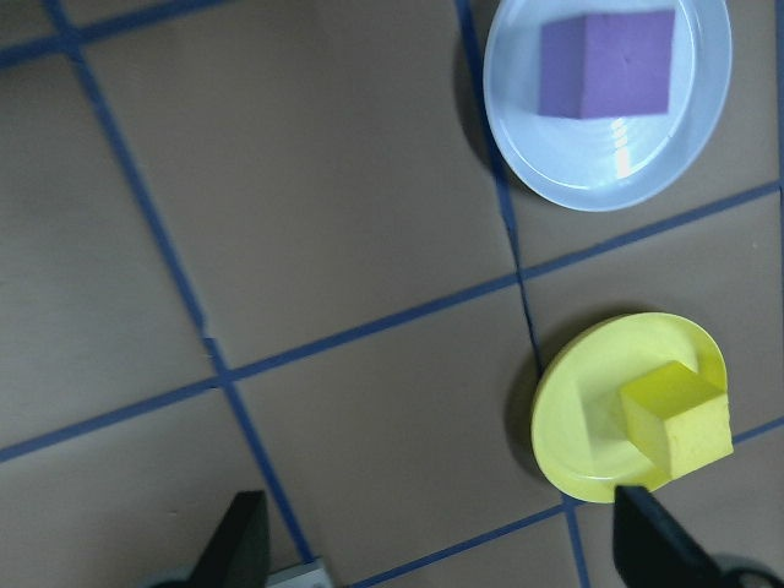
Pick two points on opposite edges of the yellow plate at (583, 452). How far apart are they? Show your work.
Real size ~ 18.2 cm
Edge pixels: (566, 493), (676, 316)
Size in the image = sqrt((676 - 566)**2 + (493 - 316)**2) = 208 px
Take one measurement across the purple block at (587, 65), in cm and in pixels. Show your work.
Real size ~ 8.1 cm
Edge pixels: (540, 68), (670, 61)
Size in the image = sqrt((670 - 540)**2 + (68 - 61)**2) = 130 px
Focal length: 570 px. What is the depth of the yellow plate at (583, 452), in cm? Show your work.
Distance from the camera = focal length * real size / size in the image = 570 * 18.2 / 208 = 49.9 cm
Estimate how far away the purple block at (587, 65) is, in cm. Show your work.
Distance from the camera = focal length * real size / size in the image = 570 * 8.1 / 130 = 35.5 cm
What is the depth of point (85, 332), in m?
0.399
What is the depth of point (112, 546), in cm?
45.7
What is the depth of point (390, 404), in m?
0.459
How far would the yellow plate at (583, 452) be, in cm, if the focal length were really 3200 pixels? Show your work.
Distance from the camera = focal length * real size / size in the image = 3200 * 18.2 / 208 = 280.0 cm
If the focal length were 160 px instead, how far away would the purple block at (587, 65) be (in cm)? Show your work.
Distance from the camera = focal length * real size / size in the image = 160 * 8.1 / 130 = 10.0 cm
